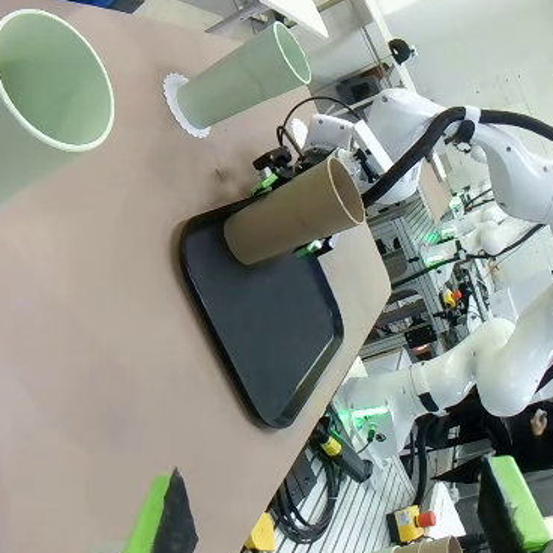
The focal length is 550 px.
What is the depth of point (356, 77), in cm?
409.0
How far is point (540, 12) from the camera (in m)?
4.158
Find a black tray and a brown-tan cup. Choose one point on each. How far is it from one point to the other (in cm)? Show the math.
Black tray: pixel (272, 314), depth: about 69.3 cm
Brown-tan cup: pixel (319, 203), depth: about 60.2 cm
Gap in the image plane: about 14.3 cm
Depth gap = 69.3 - 60.2 = 9.1 cm
Distance = sqrt(gap in the image plane^2 + depth gap^2) = sqrt(14.3^2 + 9.1^2) = 16.9 cm
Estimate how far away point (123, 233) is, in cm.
48.1
